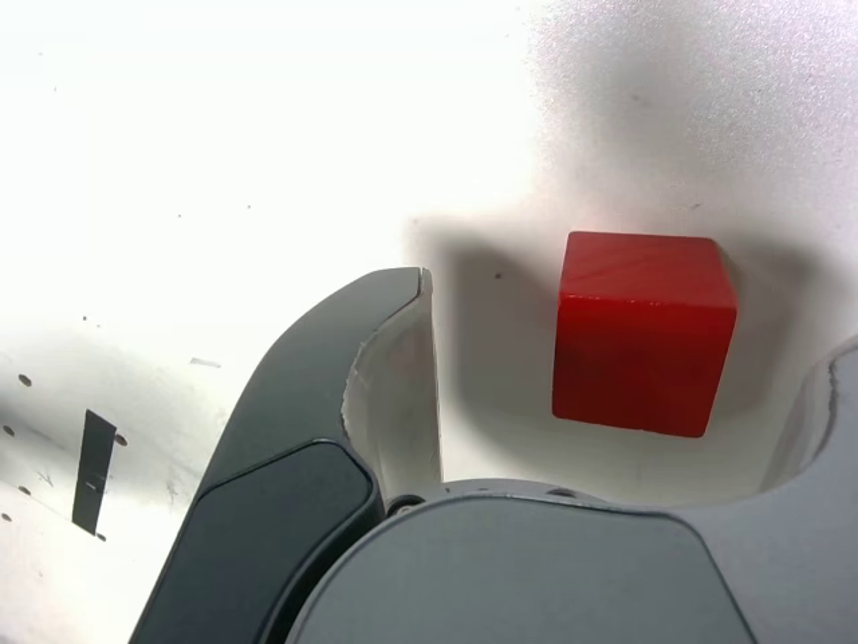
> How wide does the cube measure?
about 4.0 cm
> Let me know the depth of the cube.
about 12.5 cm
